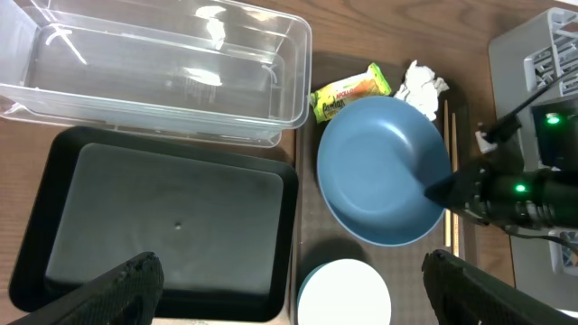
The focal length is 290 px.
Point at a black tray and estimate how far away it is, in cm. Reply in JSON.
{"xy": [191, 203], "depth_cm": 36.2}
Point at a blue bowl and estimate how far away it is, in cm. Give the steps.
Location: (382, 157)
Edges: (368, 242), (397, 99)
Size in pixels = sqrt((397 - 368)**2 + (242 - 99)**2) = 146 px
Actual size ~ 19.8 cm
Distance = focal length * actual size / size in pixels = 290 * 19.8 / 146 = 39.3 cm
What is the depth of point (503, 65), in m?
0.518
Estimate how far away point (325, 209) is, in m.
0.408
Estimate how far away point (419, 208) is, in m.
0.410
